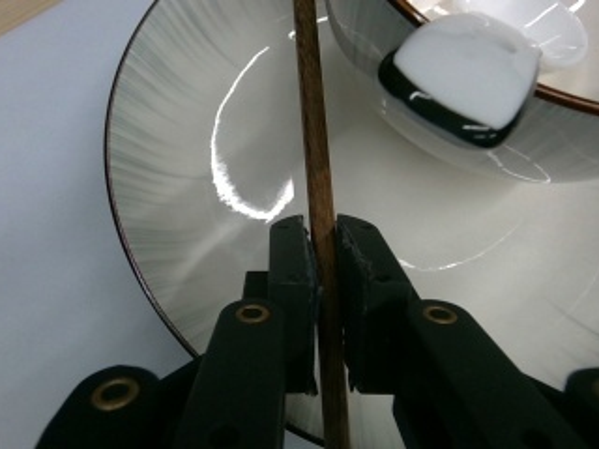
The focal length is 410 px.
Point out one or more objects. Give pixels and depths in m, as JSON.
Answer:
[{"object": "thin brown chopstick", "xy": [313, 141], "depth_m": 0.105}, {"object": "white spoon", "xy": [461, 79], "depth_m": 0.049}]

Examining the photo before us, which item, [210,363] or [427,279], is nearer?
[210,363]

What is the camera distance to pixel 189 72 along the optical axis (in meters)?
0.13

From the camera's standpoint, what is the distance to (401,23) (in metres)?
0.07

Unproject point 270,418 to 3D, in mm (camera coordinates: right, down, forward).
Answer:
(-4, 24, 50)

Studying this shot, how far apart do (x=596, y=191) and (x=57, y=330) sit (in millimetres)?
177

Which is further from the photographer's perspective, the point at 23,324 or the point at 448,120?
the point at 23,324

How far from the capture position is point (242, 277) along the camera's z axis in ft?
0.40

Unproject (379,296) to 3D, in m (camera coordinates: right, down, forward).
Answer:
(0.014, 0.013, 0.074)

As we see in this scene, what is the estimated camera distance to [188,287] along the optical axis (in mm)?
109

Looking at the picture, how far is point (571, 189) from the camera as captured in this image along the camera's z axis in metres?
0.14

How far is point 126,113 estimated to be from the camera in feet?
0.37

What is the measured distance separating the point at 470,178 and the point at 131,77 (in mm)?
112

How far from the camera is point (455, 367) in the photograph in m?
0.06

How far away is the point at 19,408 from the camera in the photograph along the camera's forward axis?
0.11 metres

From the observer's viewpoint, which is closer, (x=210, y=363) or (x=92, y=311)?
(x=210, y=363)

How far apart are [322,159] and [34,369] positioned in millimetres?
104
